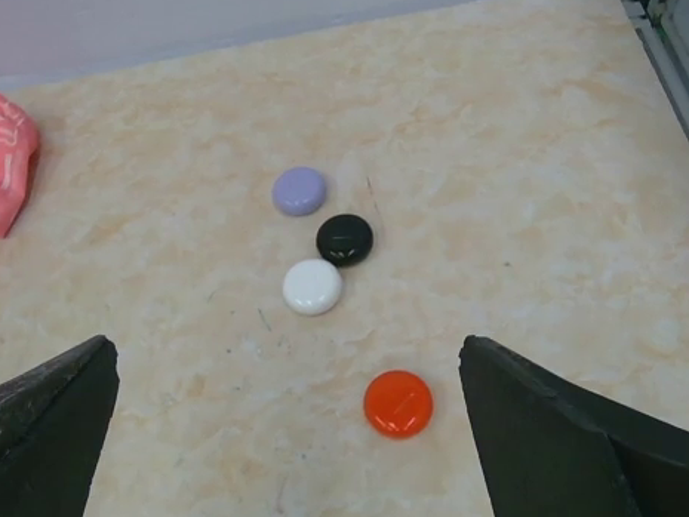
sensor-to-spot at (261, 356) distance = 0.466m
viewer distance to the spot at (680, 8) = 0.620m
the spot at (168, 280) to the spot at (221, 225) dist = 0.072m
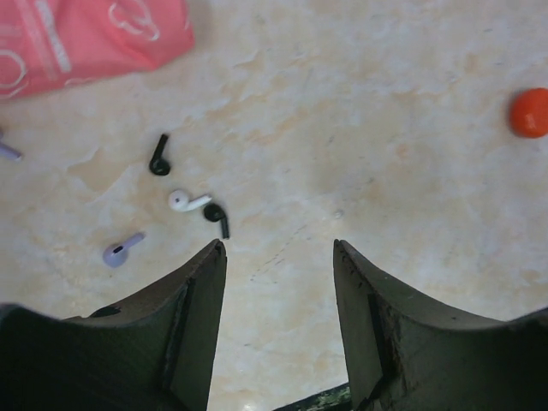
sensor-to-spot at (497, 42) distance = 0.328m
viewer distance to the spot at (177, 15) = 0.211m
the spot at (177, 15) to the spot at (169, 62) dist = 0.052m
